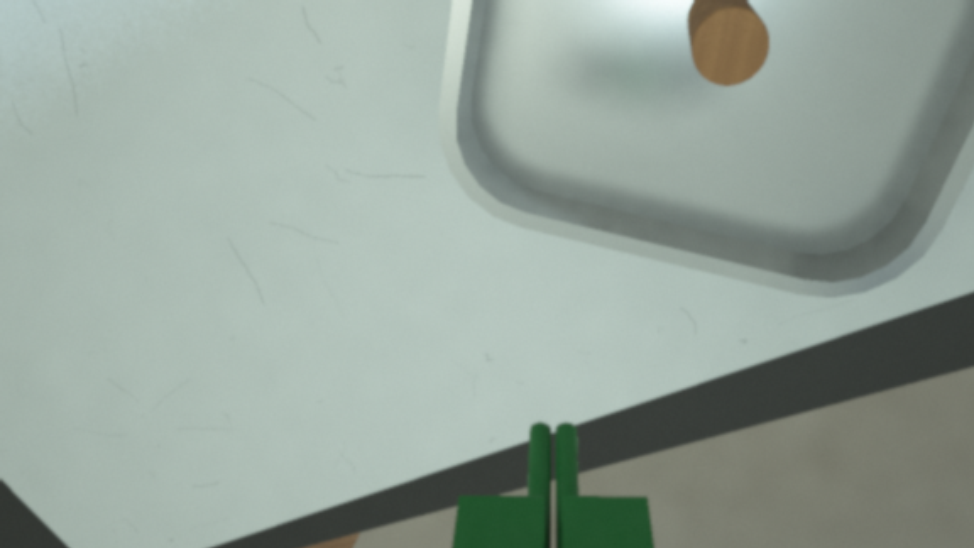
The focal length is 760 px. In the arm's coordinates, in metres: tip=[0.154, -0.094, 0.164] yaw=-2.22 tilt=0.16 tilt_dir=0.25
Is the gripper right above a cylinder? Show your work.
Cylinder: at (726, 41)
Spot straight below the gripper: (609, 171)
Error right in the image ≈ 0.035 m
Error up in the image ≈ 0.059 m
Image right, in the arm's axes = (cos(yaw), sin(yaw)) = (cos(-2.22), sin(-2.22)) = (-0.605, -0.797)
Image up, in the arm's axes = (-sin(yaw), cos(yaw)) = (0.797, -0.605)
Move = error right * image right + error up * image up = 0.035 * (-0.605, -0.797) + 0.059 * (0.797, -0.605) = (0.026, -0.064) m
Target = tip + move = (0.154, -0.094) + (0.026, -0.064) = (0.180, -0.158) m
Distance to move = sqrt(0.026^2 + (-0.064)^2) = 0.069 m
Lined up (within 0.02 m)? 0.069 >= 0.02, so no
